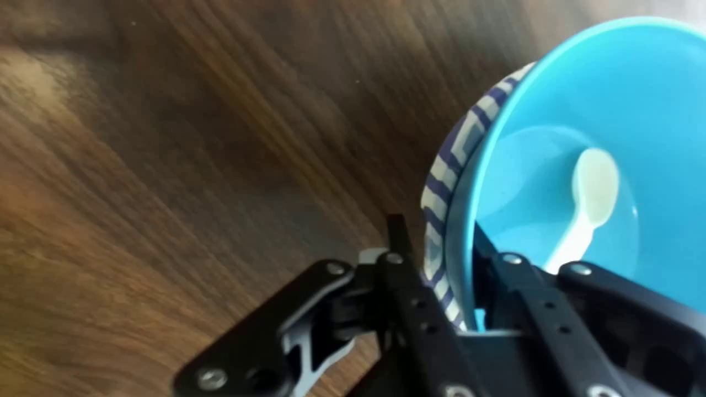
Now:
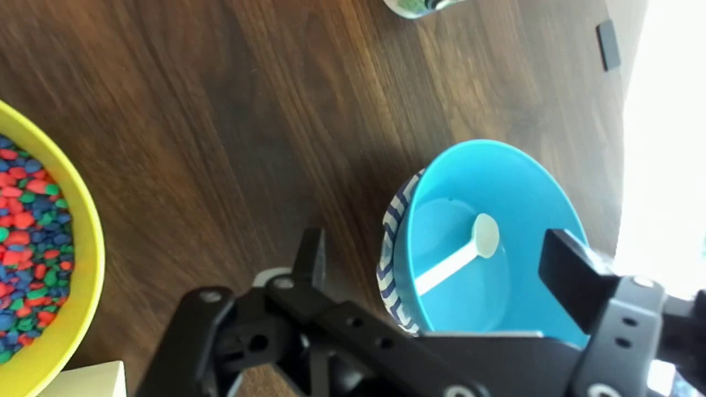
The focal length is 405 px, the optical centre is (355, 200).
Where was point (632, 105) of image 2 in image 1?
out of view
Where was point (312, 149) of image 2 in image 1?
[266, 101]
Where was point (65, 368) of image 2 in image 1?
out of view
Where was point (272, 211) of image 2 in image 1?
[229, 219]
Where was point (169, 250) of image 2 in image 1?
[86, 317]
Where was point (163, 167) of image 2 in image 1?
[15, 207]
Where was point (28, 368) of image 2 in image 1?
out of view
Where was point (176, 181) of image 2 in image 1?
[49, 220]
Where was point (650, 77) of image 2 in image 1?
out of view
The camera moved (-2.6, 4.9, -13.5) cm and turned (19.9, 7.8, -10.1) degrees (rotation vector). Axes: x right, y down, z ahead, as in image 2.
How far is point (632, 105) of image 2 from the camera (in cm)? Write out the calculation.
Same point in image 1: out of view, so can't triangulate
Estimated depth ~ 47.6 cm
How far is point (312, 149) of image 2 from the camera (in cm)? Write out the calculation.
Same point in image 1: (266, 101)
Lens distortion: small
Without the rotation = (266, 101) rotated by (-19.9, -7.8, 10.1) degrees = (216, 223)
Parallax in x = 216 - 312 = -96 px
Pixels from centre = 216 - 355 = -139 px
Depth = (focal length * move right - pixels from centre * move ahead) / parallax = (405 * (-2.6) - (-139) * (-13.5)) / (-96) = (-1053 - 1876.5) / (-96) = -2929.5 / (-96) = 30.5 cm
